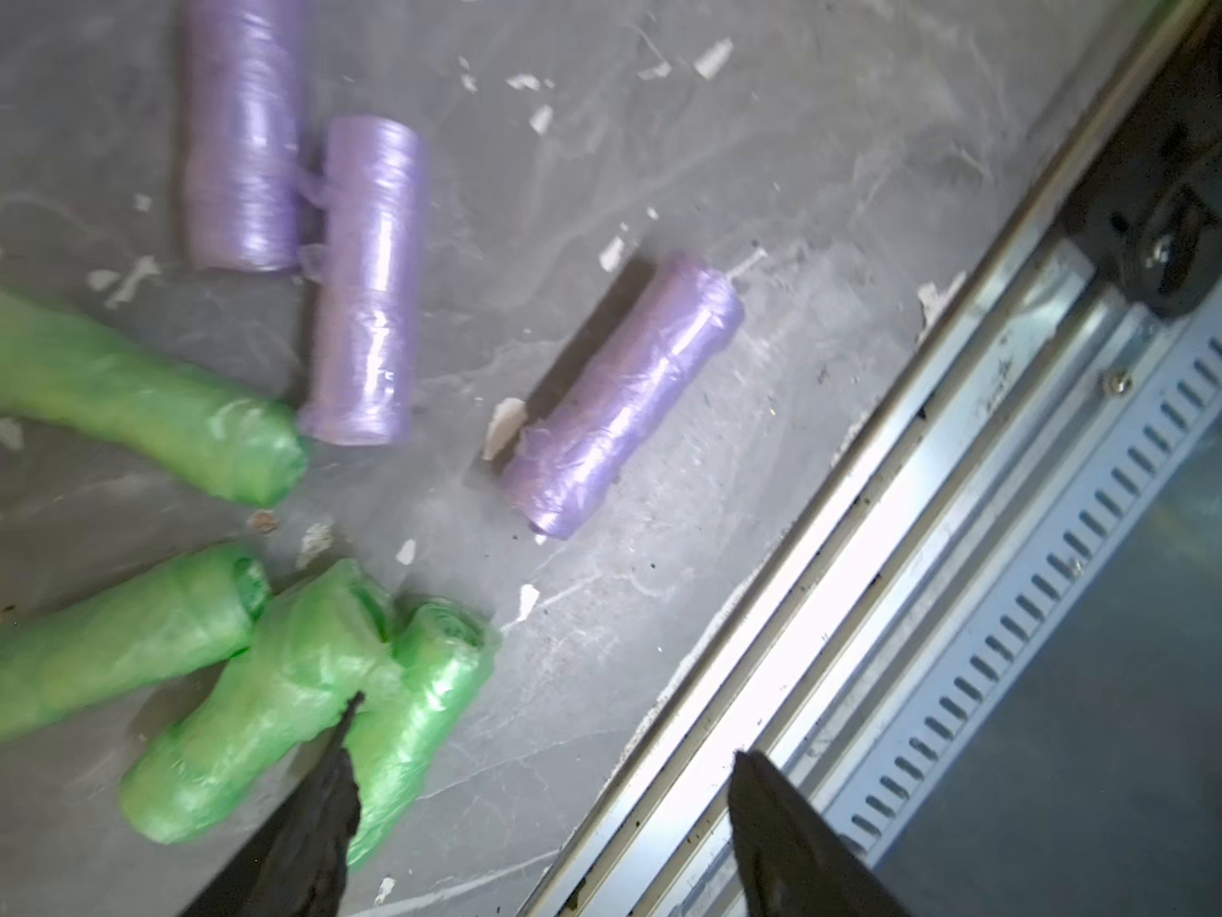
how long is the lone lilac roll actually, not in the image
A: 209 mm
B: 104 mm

B

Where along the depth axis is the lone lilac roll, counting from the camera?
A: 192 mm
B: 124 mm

A

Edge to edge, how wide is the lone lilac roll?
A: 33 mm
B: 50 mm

A

